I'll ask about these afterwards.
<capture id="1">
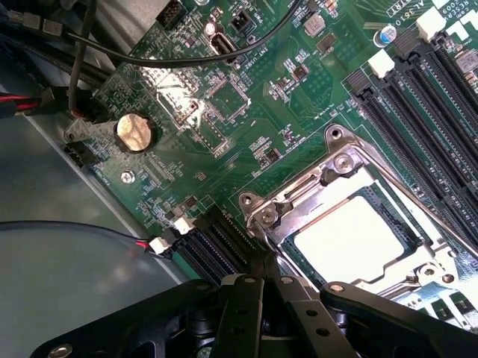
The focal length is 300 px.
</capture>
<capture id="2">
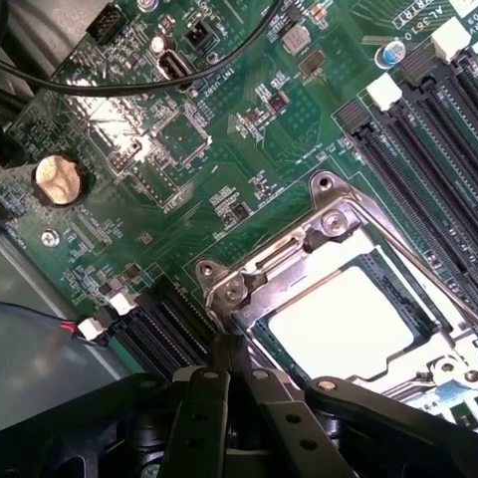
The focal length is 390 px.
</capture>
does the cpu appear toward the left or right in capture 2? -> Right
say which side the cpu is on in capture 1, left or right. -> Right
